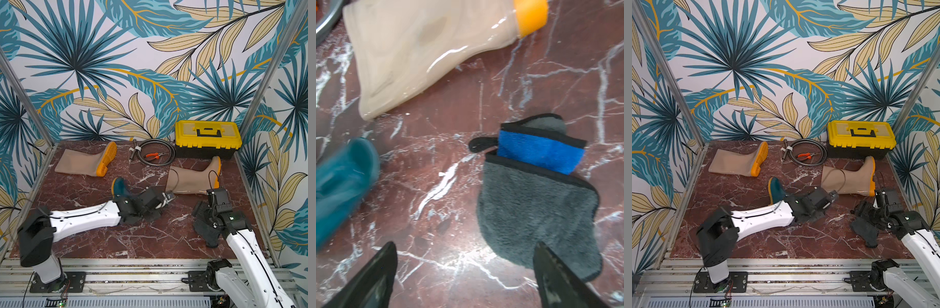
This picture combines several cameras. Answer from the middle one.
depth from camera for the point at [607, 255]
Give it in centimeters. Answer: The point at [607, 255] sits about 19.6 cm away.
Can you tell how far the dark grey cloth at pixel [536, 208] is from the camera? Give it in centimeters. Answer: Approximately 16.1 cm.
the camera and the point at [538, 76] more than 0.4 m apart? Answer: No.
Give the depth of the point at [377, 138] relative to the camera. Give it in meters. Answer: 0.276 m, roughly.
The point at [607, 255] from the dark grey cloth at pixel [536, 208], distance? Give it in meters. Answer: 0.112 m or so.
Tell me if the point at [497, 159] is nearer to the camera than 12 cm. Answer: No.
